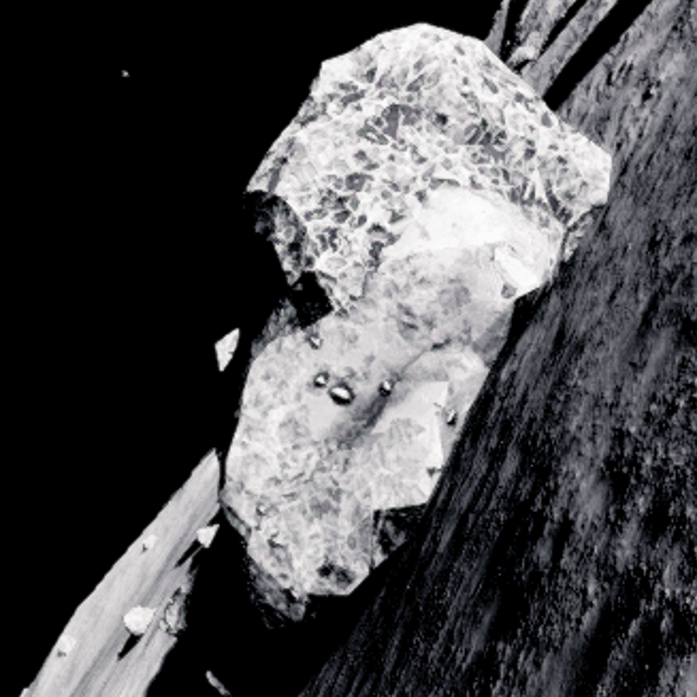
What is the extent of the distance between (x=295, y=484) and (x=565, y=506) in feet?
28.0

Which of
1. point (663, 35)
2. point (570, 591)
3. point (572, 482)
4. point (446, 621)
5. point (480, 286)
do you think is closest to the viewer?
point (570, 591)

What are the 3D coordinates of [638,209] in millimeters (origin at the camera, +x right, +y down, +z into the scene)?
(5939, -2745, 14242)

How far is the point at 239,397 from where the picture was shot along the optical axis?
57.4 ft

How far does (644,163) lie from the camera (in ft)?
52.7

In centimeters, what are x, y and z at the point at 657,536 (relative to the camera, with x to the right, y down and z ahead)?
(287, 173, 596)

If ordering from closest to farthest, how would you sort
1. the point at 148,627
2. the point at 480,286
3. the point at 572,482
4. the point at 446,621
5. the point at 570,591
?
1. the point at 570,591
2. the point at 572,482
3. the point at 446,621
4. the point at 480,286
5. the point at 148,627

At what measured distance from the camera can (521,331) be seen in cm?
1709

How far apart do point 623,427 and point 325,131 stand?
10040 millimetres

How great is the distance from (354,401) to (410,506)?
2.78 m

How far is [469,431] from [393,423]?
265 centimetres

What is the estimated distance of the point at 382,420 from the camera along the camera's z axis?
50.4 ft

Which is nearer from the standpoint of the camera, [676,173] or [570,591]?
[570,591]

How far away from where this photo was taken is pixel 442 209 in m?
15.1

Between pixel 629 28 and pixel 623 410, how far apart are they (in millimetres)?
24432

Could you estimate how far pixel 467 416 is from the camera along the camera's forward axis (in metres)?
15.7

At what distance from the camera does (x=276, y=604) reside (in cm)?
1631

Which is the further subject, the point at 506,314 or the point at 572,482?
the point at 506,314

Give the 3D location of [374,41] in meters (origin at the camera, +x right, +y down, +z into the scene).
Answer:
(0.67, -6.87, 17.15)

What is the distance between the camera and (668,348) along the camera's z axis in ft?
28.1

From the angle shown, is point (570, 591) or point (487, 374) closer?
point (570, 591)

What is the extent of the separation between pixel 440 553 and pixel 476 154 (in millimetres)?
8805

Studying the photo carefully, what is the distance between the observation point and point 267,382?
16.1 meters
